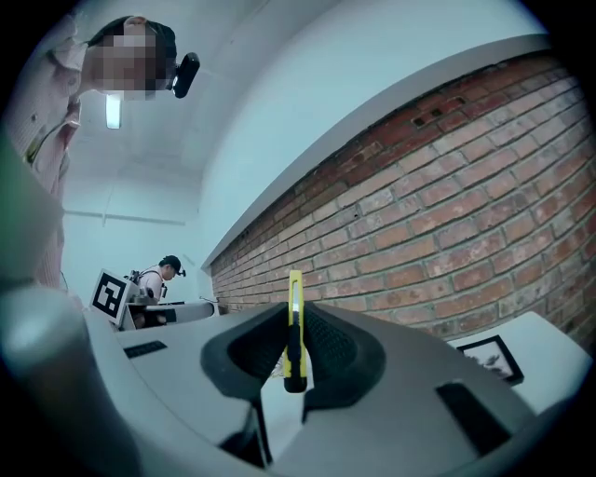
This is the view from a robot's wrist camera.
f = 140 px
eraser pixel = Not visible
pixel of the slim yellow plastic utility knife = (x=293, y=326)
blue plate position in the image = Blue plate not found
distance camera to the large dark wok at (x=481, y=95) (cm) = Not in view
